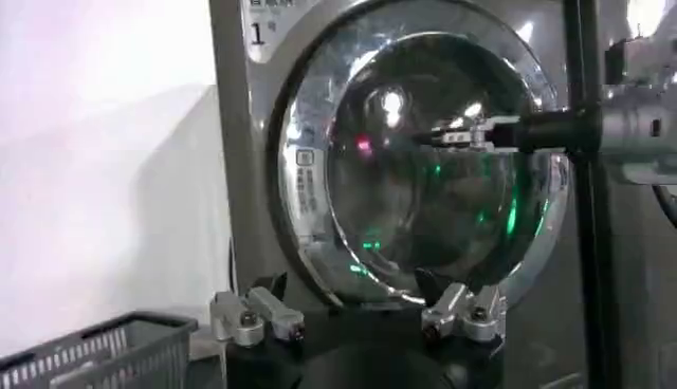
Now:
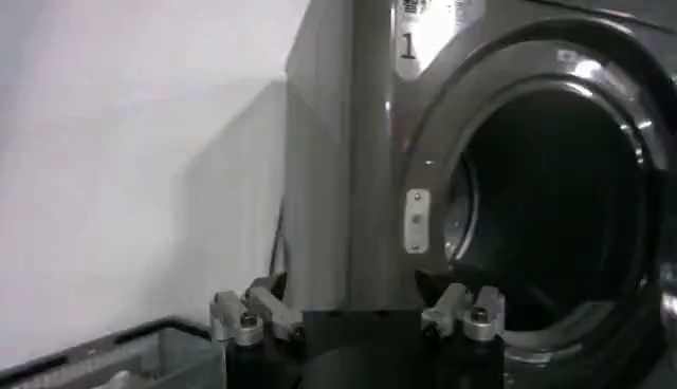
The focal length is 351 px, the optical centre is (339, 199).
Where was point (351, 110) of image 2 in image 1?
[219, 95]
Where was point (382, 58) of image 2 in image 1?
[236, 47]
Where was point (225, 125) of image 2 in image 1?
[172, 129]
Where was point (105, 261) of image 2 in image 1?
[72, 270]
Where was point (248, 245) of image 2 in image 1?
[208, 239]
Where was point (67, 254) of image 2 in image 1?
[34, 268]
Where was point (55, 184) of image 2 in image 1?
[13, 204]
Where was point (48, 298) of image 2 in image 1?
[20, 311]
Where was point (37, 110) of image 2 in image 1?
out of view
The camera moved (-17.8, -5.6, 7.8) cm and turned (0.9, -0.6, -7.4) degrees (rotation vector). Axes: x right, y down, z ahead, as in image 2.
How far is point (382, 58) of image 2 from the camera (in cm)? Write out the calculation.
Match in image 1: (236, 47)
Lens distortion: small
With the camera's turn undone = (236, 47) rotated by (-0.9, 0.6, 7.4) degrees = (261, 42)
Shift in x = 261 - 382 = -121 px
Pixels from centre = 261 - 339 = -78 px
Depth = (focal length * move right - pixels from centre * move ahead) / shift = (351 * (-17.8) - (-78) * 7.8) / (-121) = (-6247.8 - (-608.4)) / (-121) = -5639.4 / (-121) = 46.6 cm
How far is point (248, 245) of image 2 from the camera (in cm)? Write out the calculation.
Match in image 1: (208, 239)
Lens distortion: small
With the camera's turn undone = (208, 239) rotated by (-0.9, 0.6, 7.4) degrees = (208, 227)
Shift in x = 208 - 248 = -40 px
Pixels from centre = 208 - 339 = -131 px
Depth = (focal length * move right - pixels from centre * move ahead) / shift = (351 * (-17.8) - (-131) * 7.8) / (-40) = (-6247.8 - (-1021.8)) / (-40) = -5226 / (-40) = 130.7 cm
